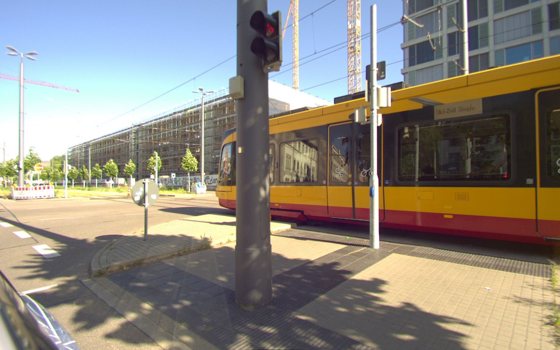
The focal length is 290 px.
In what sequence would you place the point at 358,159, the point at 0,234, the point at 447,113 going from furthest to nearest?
the point at 0,234, the point at 358,159, the point at 447,113

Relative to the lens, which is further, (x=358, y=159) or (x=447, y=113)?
(x=358, y=159)

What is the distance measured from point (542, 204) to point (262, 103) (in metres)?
4.81

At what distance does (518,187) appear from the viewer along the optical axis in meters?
4.85

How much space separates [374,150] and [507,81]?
8.17ft

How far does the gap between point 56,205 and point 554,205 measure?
25.5 m

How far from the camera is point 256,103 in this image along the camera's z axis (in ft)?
10.6

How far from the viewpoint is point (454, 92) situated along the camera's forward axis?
5.64 meters

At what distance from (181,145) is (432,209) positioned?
7892 centimetres

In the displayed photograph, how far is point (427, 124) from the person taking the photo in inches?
233

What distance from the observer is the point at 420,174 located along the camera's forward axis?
6083 mm

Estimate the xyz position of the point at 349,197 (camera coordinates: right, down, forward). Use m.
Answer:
(1.81, 0.55, 7.17)

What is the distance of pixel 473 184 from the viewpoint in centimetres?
530

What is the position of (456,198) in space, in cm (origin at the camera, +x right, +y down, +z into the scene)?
(341, 45, 550)

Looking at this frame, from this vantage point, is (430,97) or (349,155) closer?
(430,97)

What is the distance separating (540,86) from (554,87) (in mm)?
180

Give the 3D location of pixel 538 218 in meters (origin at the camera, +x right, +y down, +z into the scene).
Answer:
(4.21, 0.70, 4.65)

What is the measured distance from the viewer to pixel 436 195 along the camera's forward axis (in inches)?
227

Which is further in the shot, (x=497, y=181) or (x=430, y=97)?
(x=430, y=97)

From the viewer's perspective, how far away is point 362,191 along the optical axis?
685 cm

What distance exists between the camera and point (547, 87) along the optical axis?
4677 mm

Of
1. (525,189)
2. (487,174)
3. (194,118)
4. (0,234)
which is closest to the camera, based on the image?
(525,189)

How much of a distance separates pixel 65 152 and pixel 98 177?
148 feet
